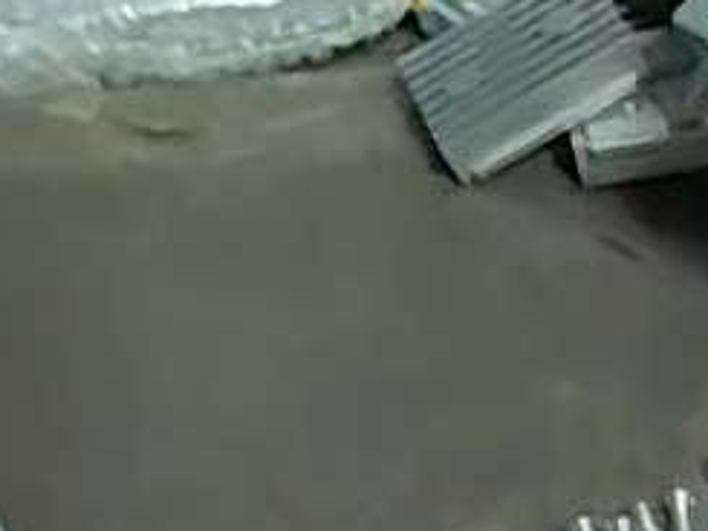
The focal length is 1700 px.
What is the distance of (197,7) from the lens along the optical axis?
36.5 cm

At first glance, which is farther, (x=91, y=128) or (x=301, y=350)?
(x=91, y=128)

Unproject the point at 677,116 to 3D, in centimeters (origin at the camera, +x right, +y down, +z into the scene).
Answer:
(6.5, -3.0, 34.2)

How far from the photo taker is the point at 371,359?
304 mm

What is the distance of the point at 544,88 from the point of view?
0.344 metres

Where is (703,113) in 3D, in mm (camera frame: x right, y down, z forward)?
(68, -30, 332)

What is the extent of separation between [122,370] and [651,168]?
117 mm

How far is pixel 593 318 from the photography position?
323 millimetres

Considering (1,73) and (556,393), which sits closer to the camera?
(556,393)

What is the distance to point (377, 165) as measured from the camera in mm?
353

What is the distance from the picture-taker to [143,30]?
14.17 inches

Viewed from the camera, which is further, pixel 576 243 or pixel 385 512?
pixel 576 243

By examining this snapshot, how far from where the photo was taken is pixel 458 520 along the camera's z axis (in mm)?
285

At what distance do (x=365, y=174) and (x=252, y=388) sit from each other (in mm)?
66

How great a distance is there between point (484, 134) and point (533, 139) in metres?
0.010

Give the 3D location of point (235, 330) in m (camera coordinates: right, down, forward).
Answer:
(-0.022, 0.012, 0.311)

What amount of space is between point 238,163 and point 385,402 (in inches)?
2.87

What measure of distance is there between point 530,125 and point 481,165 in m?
0.013

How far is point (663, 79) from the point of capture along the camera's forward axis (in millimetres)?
350

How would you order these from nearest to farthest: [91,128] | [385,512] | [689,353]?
[385,512] → [689,353] → [91,128]

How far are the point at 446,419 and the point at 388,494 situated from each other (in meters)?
0.019

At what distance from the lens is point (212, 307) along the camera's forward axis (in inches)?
12.41

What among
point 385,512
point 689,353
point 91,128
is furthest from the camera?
point 91,128
